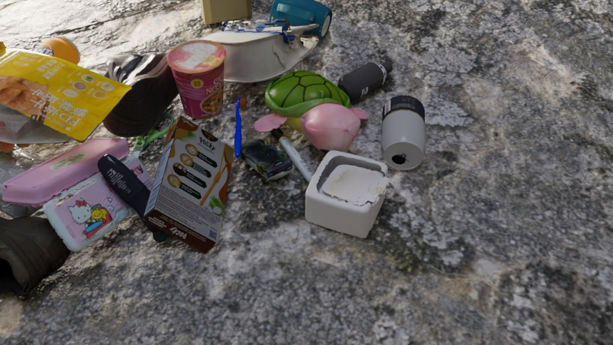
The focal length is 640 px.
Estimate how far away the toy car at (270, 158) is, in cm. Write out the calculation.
Edges: (249, 142), (285, 176)
True size: about 7.5 cm
Apparent size = sqrt((285 - 249)^2 + (176 - 142)^2) = 50 px
Depth = focal length * true size / apparent size = 640 * 7.5 / 50 = 96.0 cm
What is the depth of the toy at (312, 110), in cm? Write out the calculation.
Edges: (266, 88), (367, 118)
True size: about 16.8 cm
Apparent size = sqrt((367 - 266)^2 + (118 - 88)^2) = 105 px
Depth = focal length * true size / apparent size = 640 * 16.8 / 105 = 102.4 cm
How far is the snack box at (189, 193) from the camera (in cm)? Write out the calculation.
Edges: (207, 131), (176, 238)
True size: about 15.8 cm
Apparent size = sqrt((207 - 176)^2 + (238 - 131)^2) = 111 px
Depth = focal length * true size / apparent size = 640 * 15.8 / 111 = 91.1 cm
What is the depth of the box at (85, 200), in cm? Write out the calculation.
Edges: (8, 203), (125, 139)
True size: about 18.4 cm
Apparent size = sqrt((125 - 8)^2 + (203 - 139)^2) = 133 px
Depth = focal length * true size / apparent size = 640 * 18.4 / 133 = 88.5 cm
